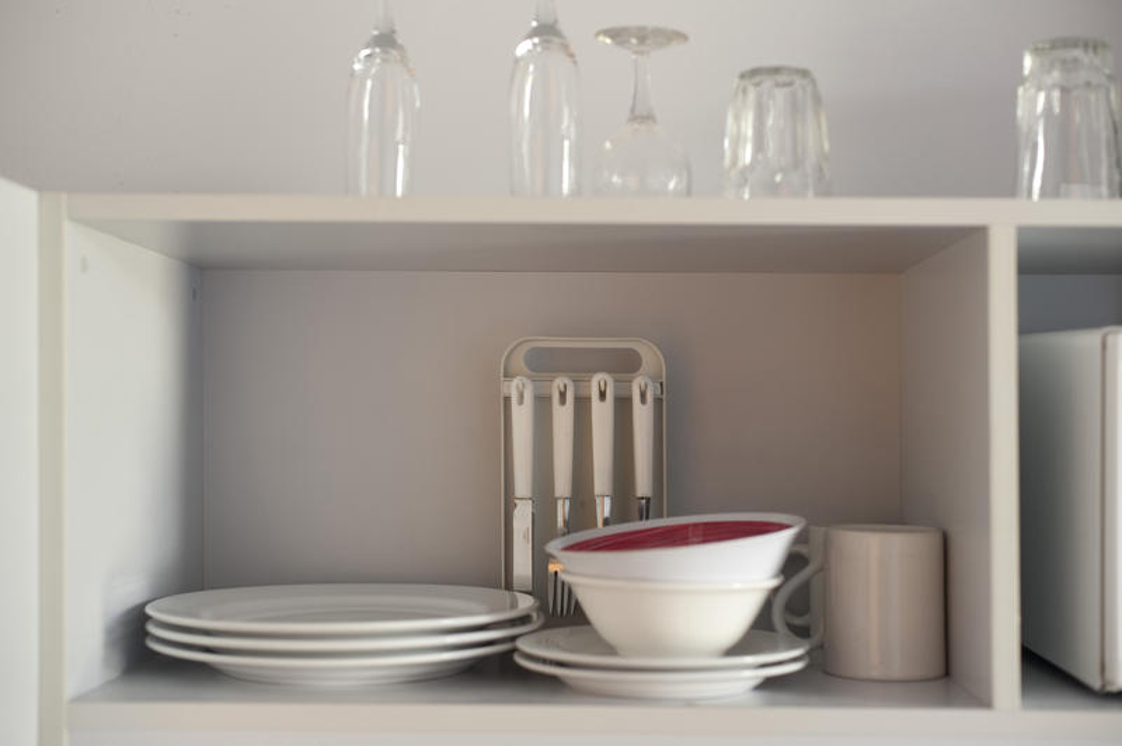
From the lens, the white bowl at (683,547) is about 1.2 m away.
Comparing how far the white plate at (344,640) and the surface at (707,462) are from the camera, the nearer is the white plate at (344,640).
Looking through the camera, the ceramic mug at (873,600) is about 1.3 m away.
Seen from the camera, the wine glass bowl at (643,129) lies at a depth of 1.3 m.
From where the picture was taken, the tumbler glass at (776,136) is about 1.3 m away.
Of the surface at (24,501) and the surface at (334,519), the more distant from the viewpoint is the surface at (334,519).
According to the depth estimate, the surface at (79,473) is 1.2 m from the camera.
